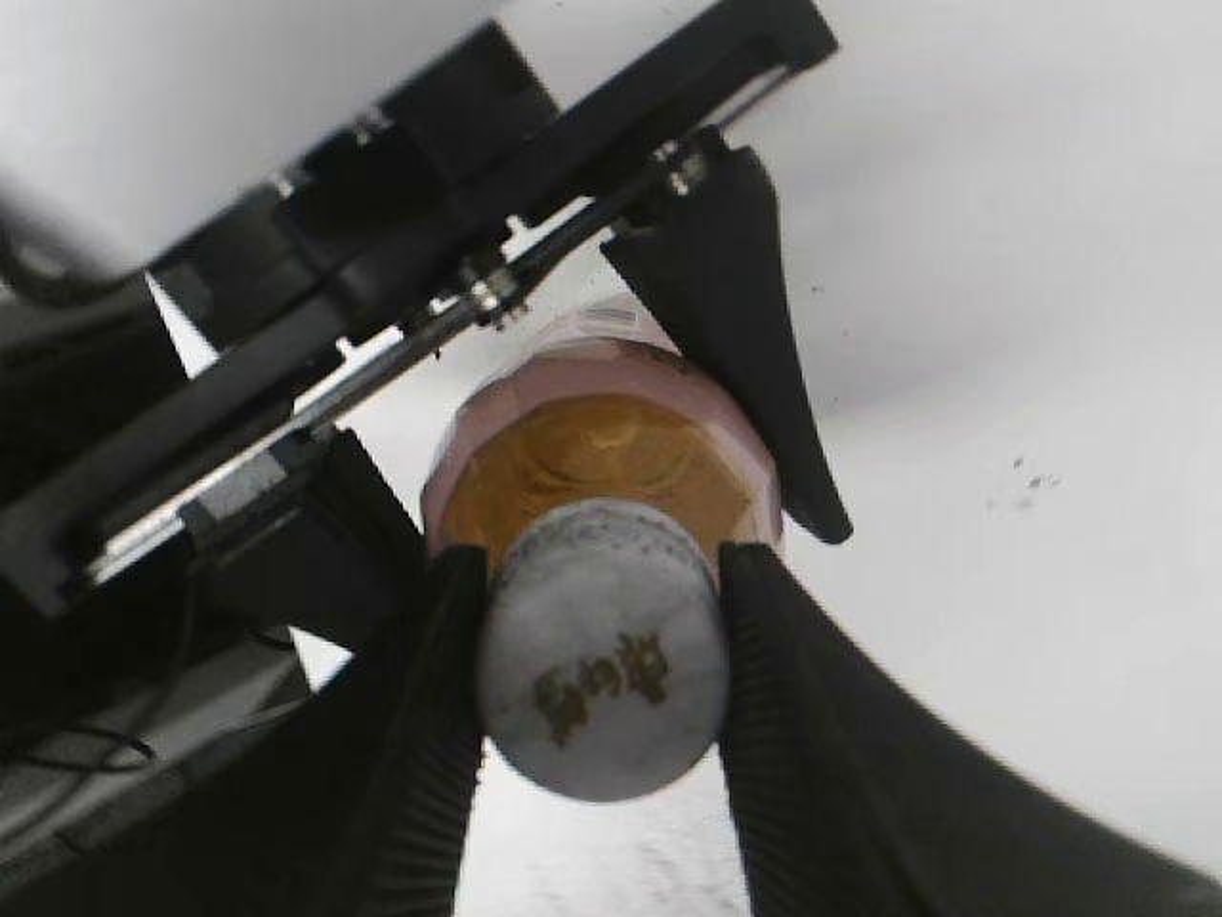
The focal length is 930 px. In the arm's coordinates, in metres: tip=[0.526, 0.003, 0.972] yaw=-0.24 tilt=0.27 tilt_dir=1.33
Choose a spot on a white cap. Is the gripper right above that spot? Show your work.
White cap: pixel (602, 650)
Where the gripper would land: (606, 620)
Gap right in the picture ~ -0.001 m
Gap up in the picture ~ 0.005 m (measured in the arm's xy plane; from this camera angle, the point appears below the landing spot)
Picture right, in the arm's axes = (cos(yaw), sin(yaw)) = (cos(-0.24), sin(-0.24)) = (0.971, -0.238)
Picture up, in the arm's axes = (-sin(yaw), cos(yaw)) = (0.238, 0.971)
Move = gap right * picture right + gap up * picture up = -0.001 * (0.971, -0.238) + 0.005 * (0.238, 0.971) = (0.000, 0.005) m
New position = tip + move = (0.526, 0.003) + (0.000, 0.005) = (0.526, 0.008) m
Distance to move = sqrt(0.000**2 + 0.005**2) = 0.005 m
Lined up (within 0.02 m)? 0.005 < 0.02, so yes
